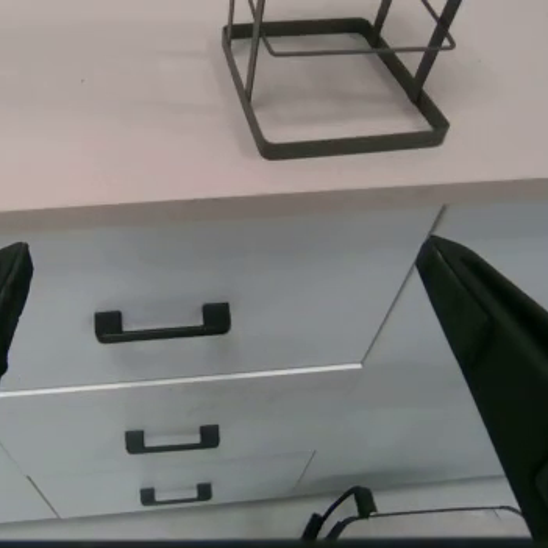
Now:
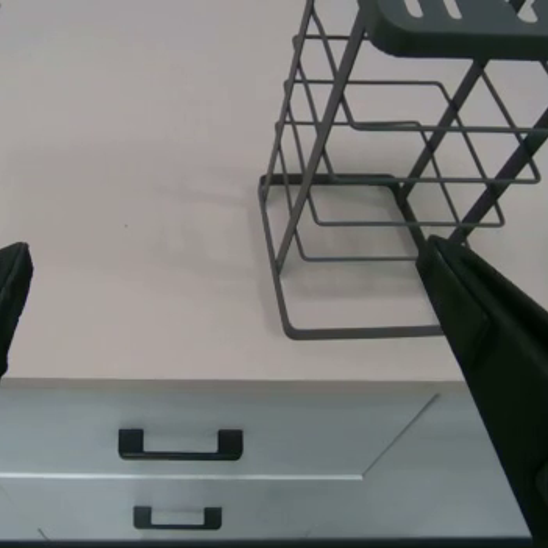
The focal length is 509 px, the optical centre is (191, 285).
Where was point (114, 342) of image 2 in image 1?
[74, 177]
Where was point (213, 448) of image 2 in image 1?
[198, 323]
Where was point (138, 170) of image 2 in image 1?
[92, 37]
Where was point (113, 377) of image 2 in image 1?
[74, 206]
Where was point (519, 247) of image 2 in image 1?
[503, 72]
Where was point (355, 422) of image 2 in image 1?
[348, 271]
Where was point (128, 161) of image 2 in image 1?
[82, 30]
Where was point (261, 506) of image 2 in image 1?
[259, 417]
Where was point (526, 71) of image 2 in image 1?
out of view
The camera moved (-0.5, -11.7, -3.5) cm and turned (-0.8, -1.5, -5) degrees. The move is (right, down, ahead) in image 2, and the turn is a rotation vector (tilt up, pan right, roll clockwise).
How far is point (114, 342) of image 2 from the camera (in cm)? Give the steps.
In image 1: (74, 177)
Lens distortion: small
Corrected for the turn = (74, 177) rotated by (0.8, 1.5, 5) degrees = (98, 161)
Shift in y = 161 − 342 = -181 px
Pixels from centre = 161 − 285 = -124 px
Depth = (focal length × move down − pixels from centre × move ahead) / shift = (509 × (-11.7) − (-124) × (-3.5)) / (-181) = (-5955.3 − 434) / (-181) = -6389.3 / (-181) = 35.3 cm
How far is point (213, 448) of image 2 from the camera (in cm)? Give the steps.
In image 1: (198, 323)
Lens distortion: small
Corrected for the turn = (198, 323) rotated by (0.8, 1.5, 5) degrees = (208, 317)
Shift in y = 317 − 448 = -131 px
Pixels from centre = 317 − 285 = 32 px
Depth = (focal length × move down − pixels from centre × move ahead) / shift = (509 × (-11.7) − 32 × (-3.5)) / (-131) = (-5955.3 − (-112)) / (-131) = -5843.3 / (-131) = 44.6 cm
